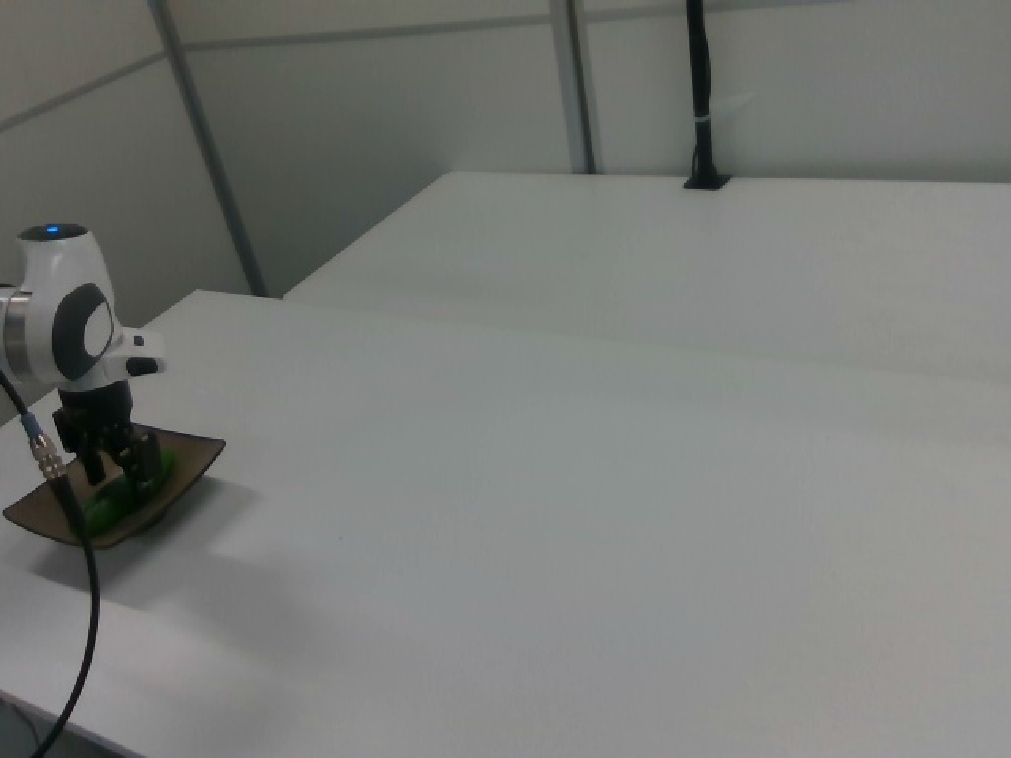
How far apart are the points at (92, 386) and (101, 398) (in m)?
0.025
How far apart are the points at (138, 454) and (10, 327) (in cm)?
24.2
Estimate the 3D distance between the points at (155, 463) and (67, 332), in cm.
25.6
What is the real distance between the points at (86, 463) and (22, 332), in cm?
30.1
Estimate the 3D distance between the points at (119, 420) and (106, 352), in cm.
9.4
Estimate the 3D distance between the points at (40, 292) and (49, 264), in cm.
3.8
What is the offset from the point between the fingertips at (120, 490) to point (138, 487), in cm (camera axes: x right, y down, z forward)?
3.5, -0.8, -3.4
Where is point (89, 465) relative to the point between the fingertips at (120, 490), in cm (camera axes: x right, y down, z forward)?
-3.5, -3.3, -1.0
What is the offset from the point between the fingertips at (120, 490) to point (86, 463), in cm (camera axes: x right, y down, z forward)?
-3.7, -3.5, -1.4
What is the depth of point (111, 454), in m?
1.141
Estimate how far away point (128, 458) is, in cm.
114.9
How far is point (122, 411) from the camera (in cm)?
111.9
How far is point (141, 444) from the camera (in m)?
1.117
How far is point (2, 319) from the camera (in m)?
0.933
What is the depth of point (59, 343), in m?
0.940
